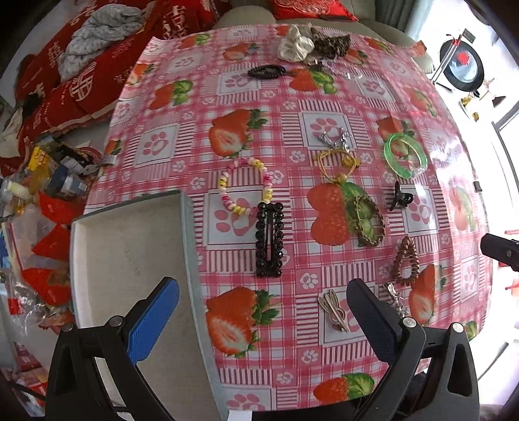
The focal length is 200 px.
Question: Would you mind estimating how wide the black beaded hair clip at pixel (269, 225) is?
Answer: 2.7 centimeters

Question: What is the real-world size of the black beaded hair clip at pixel (269, 225) at its longest?
Answer: 7.8 centimeters

